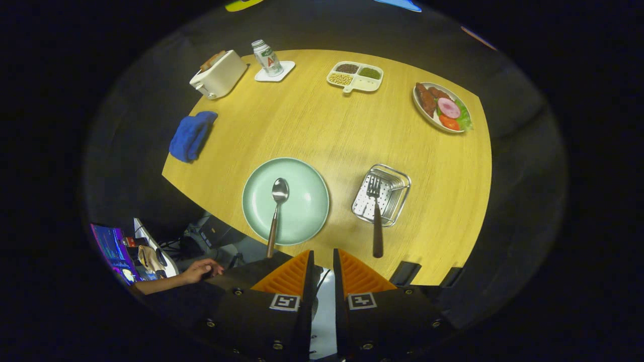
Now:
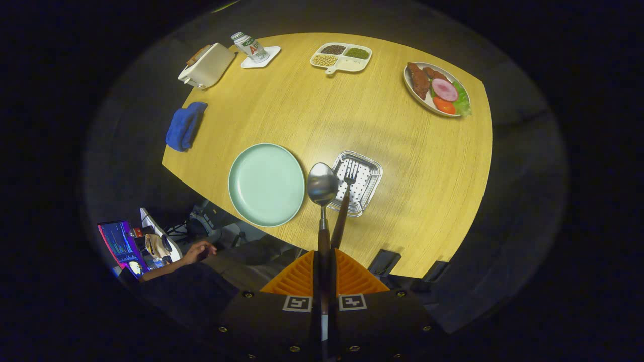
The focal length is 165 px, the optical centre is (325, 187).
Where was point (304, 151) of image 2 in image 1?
[325, 168]
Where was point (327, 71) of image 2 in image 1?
[345, 90]
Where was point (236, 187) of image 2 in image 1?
[250, 202]
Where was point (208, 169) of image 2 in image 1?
[216, 183]
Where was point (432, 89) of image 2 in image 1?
[439, 108]
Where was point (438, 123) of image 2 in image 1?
[445, 140]
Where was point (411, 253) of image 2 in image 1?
[429, 262]
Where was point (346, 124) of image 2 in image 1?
[365, 141]
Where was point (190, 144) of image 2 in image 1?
[197, 155]
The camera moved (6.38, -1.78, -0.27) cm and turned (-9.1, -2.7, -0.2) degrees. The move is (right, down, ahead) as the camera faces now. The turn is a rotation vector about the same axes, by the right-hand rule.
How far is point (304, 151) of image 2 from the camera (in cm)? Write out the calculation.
Match in image 1: (325, 168)
Lens distortion: too large to triangulate
Depth by eye ≈ 35.8 cm
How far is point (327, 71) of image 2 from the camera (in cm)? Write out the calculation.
Match in image 1: (345, 90)
Lens distortion: too large to triangulate
Depth by eye ≈ 31.8 cm
